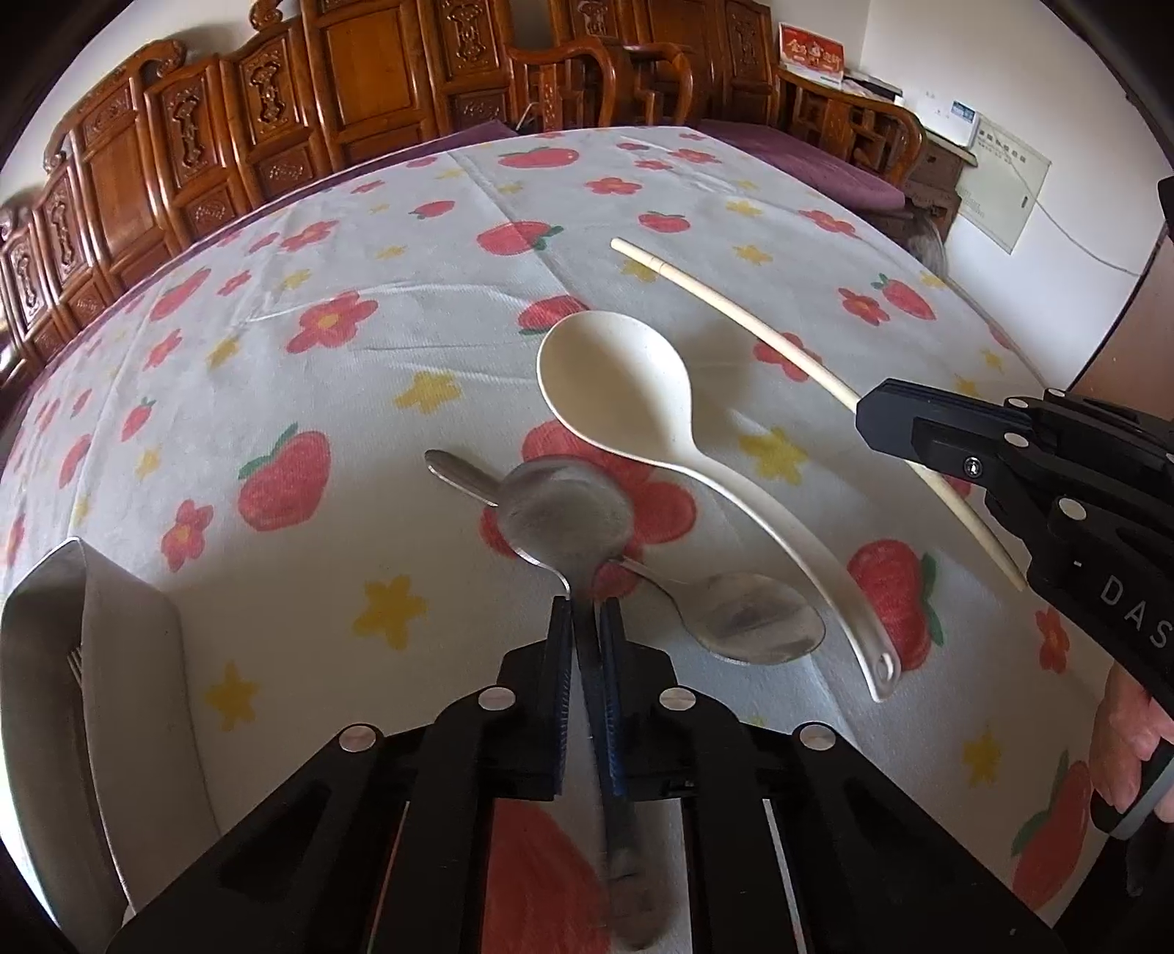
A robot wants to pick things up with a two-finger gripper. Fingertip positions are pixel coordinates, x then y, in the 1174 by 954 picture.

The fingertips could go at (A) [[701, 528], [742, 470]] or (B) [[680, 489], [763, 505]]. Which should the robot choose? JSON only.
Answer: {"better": "A", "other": "too_narrow"}

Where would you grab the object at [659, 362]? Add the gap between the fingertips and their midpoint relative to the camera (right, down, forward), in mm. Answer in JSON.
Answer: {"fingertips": [[698, 542], [759, 470]], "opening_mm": 38, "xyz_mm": [48, 2, 145]}

